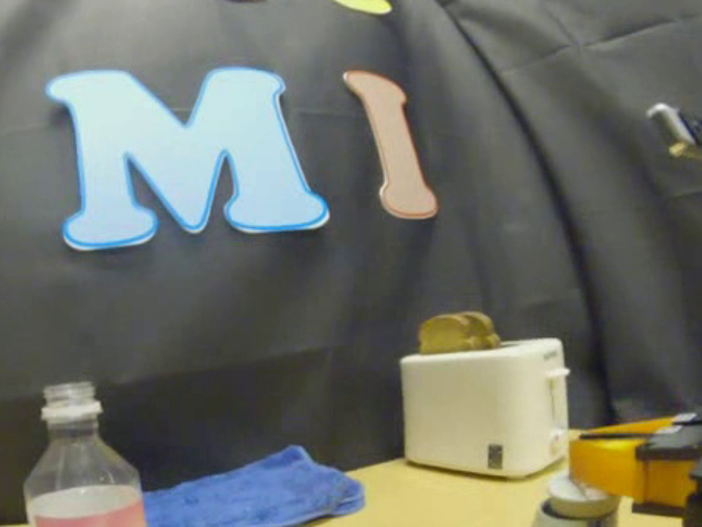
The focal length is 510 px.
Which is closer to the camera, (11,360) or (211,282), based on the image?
(11,360)

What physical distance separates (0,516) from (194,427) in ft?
0.867

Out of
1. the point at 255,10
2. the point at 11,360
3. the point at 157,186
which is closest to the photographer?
the point at 11,360

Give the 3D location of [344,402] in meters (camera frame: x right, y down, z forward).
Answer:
(-0.001, 0.198, 0.628)

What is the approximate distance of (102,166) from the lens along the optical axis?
1.832 ft

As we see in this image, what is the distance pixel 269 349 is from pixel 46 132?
427 mm

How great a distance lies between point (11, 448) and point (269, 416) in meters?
0.313

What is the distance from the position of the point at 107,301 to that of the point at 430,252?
0.470m

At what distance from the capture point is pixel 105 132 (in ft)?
1.886

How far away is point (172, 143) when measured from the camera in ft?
2.012

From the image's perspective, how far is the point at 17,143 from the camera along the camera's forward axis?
51.6 cm

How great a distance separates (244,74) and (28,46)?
0.322 m

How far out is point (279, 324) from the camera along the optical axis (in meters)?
0.612

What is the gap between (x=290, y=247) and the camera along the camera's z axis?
2.119 feet

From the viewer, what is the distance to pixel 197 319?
1.845 ft

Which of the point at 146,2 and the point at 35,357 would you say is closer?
the point at 35,357

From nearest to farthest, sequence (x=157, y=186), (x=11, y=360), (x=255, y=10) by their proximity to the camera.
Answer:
1. (x=11, y=360)
2. (x=157, y=186)
3. (x=255, y=10)

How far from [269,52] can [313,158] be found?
226 mm

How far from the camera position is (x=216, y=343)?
22.30 inches

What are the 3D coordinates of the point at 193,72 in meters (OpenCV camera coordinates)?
(-0.197, -0.321, 0.664)

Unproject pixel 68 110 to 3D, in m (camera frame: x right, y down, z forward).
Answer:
(-0.345, -0.247, 0.561)

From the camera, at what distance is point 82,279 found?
508 millimetres

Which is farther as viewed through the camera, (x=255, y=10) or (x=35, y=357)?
(x=255, y=10)
